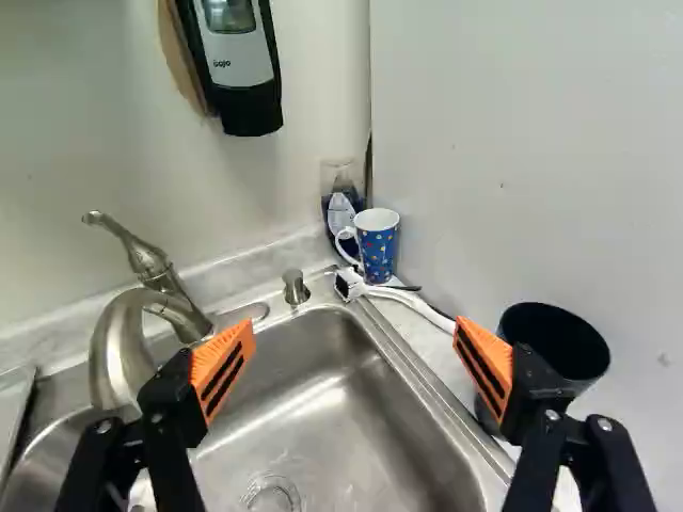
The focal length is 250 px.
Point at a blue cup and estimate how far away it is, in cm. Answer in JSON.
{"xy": [379, 253], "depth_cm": 49.8}
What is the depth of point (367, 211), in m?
0.52
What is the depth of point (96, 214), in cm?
29.1
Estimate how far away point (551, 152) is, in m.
0.24
